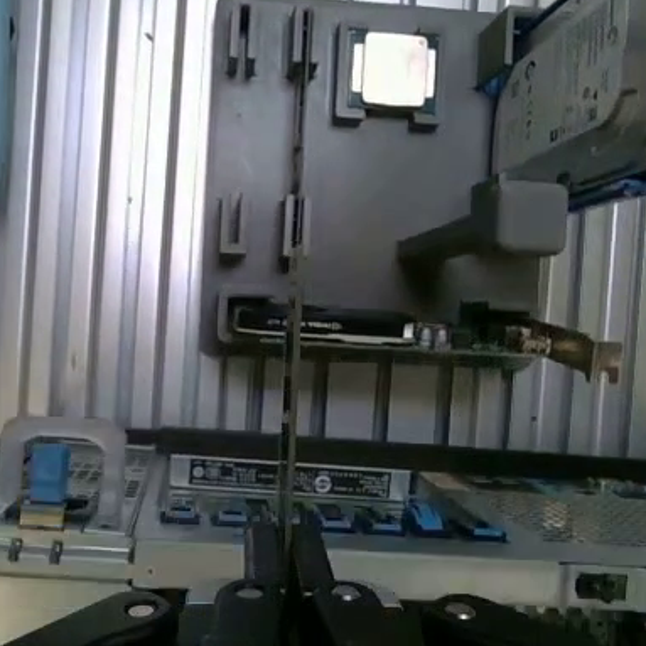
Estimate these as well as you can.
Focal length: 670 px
Looking at the picture, would you say the square silver processor chip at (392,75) is left or right of the hard drive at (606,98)?
Answer: Left
Is the width of the square silver processor chip larger than 2.1 cm? Write 1 for yes and 0 for no.
Answer: 1
